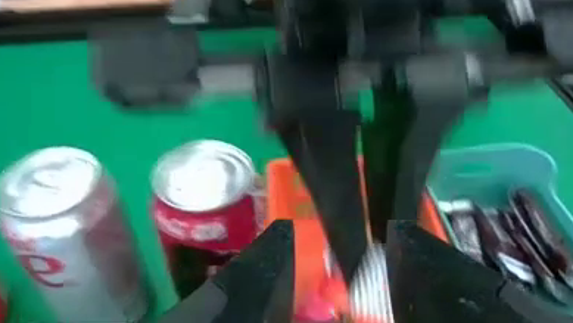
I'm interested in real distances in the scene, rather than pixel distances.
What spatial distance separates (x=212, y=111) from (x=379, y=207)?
35.9cm

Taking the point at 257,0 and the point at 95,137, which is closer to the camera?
the point at 95,137

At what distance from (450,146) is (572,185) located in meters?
0.109

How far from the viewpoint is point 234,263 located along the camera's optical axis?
0.081 metres

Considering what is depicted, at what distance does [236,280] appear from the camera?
7.4 centimetres

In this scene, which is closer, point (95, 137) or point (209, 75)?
point (209, 75)

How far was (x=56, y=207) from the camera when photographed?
246 millimetres

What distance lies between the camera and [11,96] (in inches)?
21.44

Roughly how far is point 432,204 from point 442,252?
0.838 feet

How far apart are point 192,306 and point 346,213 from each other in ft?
0.342

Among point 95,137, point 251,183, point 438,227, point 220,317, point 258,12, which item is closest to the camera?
point 220,317

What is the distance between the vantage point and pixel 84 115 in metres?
0.512

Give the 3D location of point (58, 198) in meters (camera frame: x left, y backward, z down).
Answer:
(0.121, -0.250, 0.020)

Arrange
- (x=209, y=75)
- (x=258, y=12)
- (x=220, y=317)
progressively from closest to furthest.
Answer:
(x=220, y=317) < (x=209, y=75) < (x=258, y=12)

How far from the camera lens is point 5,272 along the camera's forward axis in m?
0.362

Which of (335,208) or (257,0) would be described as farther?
(257,0)

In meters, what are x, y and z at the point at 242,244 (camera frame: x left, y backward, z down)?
(0.024, -0.260, 0.045)

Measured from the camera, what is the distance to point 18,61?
1.972ft

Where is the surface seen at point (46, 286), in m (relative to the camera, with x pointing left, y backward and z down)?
(0.137, -0.269, 0.072)

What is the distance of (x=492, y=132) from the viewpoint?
0.481 m

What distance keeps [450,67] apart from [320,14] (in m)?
0.049

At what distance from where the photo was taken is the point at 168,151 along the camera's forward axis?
0.465m

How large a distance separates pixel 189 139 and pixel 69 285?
231 millimetres
